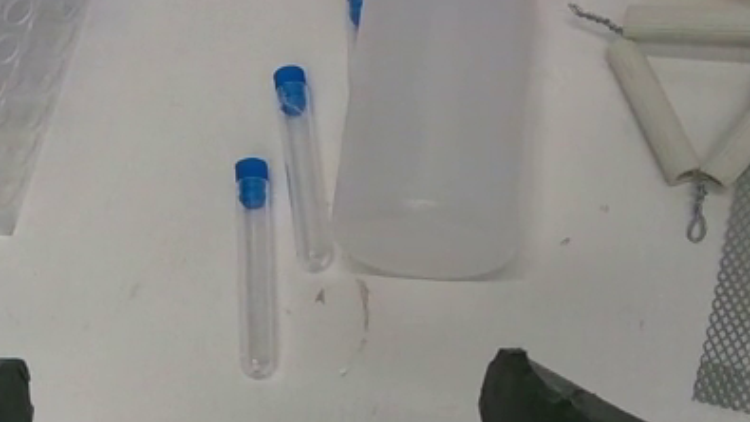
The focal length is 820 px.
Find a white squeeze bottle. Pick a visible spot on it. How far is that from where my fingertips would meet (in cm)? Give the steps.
Where the fingertips would meet: at (256, 373), depth ~ 14.9 cm
White squeeze bottle: at (431, 145), depth ~ 24.5 cm
Ahead = object depth - fingertip depth = 24.5 - 14.9 = 9.6 cm
Right of the fingertips ~ 5.2 cm
Down from the fingertips ~ -5.7 cm
Total distance = sqrt(ahead**2 + right**2 + down**2) = sqrt(9.6**2 + 5.2**2 + (-5.7)**2) = 12.3 cm
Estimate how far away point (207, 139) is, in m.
0.34
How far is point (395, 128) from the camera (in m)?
0.25
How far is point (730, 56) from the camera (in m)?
0.27
